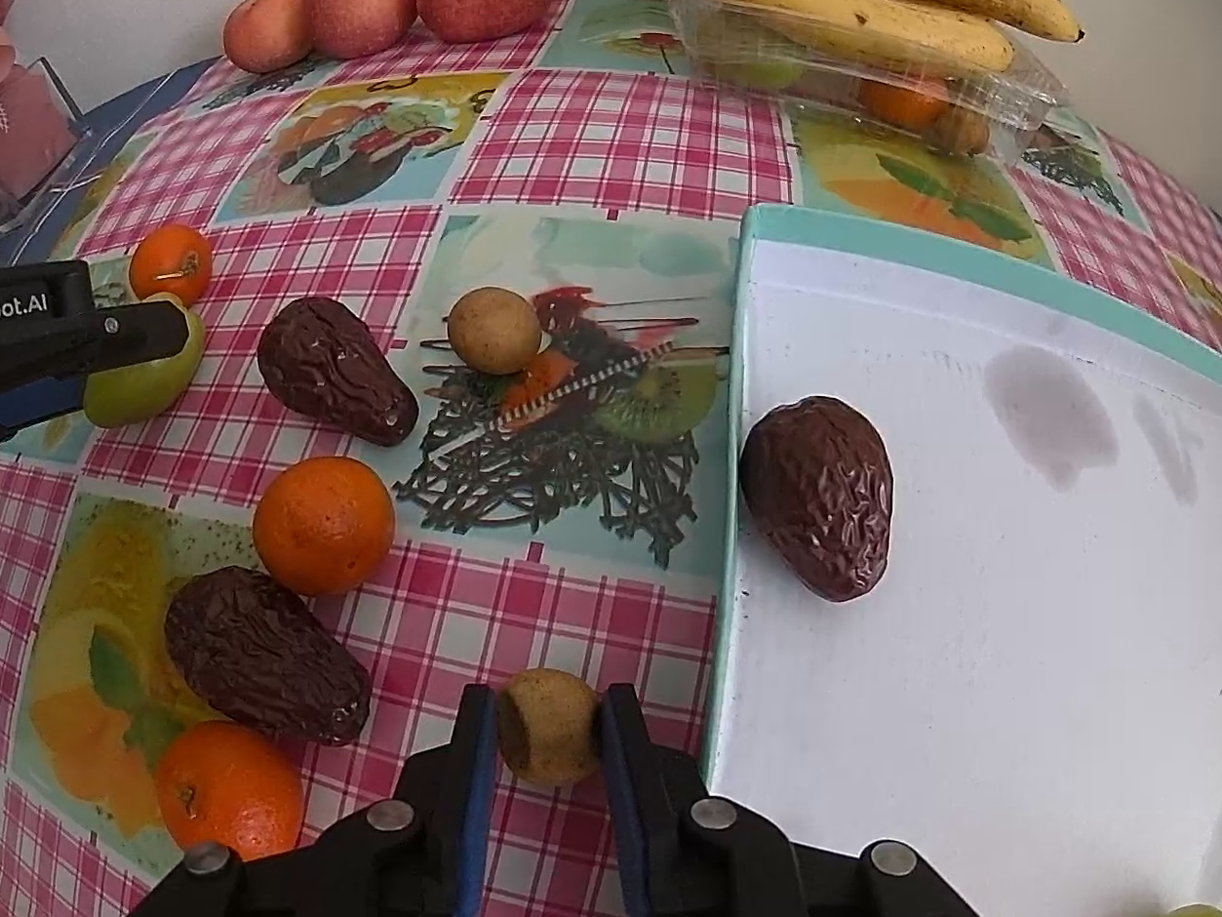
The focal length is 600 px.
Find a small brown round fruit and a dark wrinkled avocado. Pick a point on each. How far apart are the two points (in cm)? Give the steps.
Small brown round fruit: pixel (550, 742), depth ≈ 11.5 cm
Dark wrinkled avocado: pixel (823, 498), depth ≈ 11.3 cm
Offset in the image plane ≈ 7.4 cm
Depth offset = 11.5 - 11.3 = 0.2 cm
Distance = √(offset in the image plane² + depth offset²) = √(7.4² + 0.2²) = 7.4 cm
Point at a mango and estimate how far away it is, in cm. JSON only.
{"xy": [140, 391], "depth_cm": 16.3}
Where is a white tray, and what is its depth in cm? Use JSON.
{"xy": [984, 659], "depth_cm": 12.0}
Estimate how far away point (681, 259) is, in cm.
17.0
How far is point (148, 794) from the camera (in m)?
0.141
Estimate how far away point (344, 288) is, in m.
0.187
